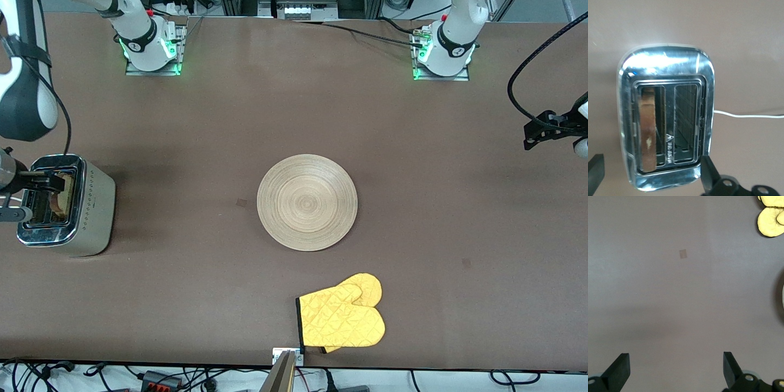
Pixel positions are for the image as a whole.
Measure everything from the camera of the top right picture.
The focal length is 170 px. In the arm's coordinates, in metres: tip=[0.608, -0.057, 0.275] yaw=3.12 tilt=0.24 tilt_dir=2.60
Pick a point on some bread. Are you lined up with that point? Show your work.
Bread: pixel (647, 128)
Where the gripper would land: (646, 132)
Error right in the picture ~ 0.001 m
Error up in the picture ~ 0.005 m
Picture right, in the arm's axes = (cos(yaw), sin(yaw)) = (cos(3.12), sin(3.12)) = (-1.000, 0.022)
Picture up, in the arm's axes = (-sin(yaw), cos(yaw)) = (-0.022, -1.000)
Move = error right * picture right + error up * picture up = 0.001 * (-1.000, 0.022) + 0.005 * (-0.022, -1.000) = (-0.001, -0.005) m
New position = tip + move = (0.608, -0.057) + (-0.001, -0.005) = (0.607, -0.062) m
Length of the move = sqrt((-0.001)**2 + (-0.005)**2) = 0.005 m
Lined up (within 0.02 m)? 0.005 < 0.02, so yes
